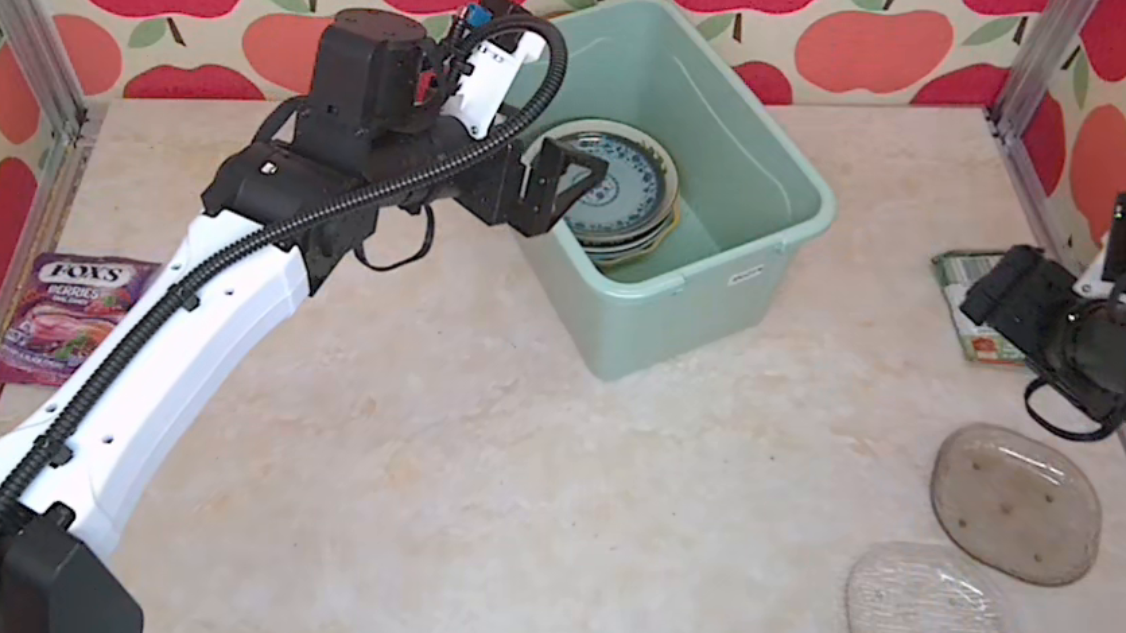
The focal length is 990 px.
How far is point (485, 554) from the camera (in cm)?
88.7
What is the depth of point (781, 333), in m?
1.03
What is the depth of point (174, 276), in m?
0.52
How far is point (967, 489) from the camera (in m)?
0.92
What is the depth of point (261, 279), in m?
0.52
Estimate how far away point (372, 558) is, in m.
0.89
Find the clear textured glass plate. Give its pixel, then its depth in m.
(880, 604), 0.854 m
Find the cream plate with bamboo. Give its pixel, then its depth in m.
(656, 240), 1.073 m
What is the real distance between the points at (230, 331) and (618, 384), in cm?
56.5
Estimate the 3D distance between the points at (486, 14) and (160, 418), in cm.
32.3
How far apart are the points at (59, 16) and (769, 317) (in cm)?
88.5
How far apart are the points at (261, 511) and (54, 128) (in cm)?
62.2
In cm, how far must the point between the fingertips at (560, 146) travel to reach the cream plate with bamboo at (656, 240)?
35.7
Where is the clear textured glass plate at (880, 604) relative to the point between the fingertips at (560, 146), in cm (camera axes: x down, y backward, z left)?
39.0, -10.3, -28.4
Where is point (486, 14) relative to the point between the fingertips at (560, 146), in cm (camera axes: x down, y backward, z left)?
-8.0, 10.8, 5.6
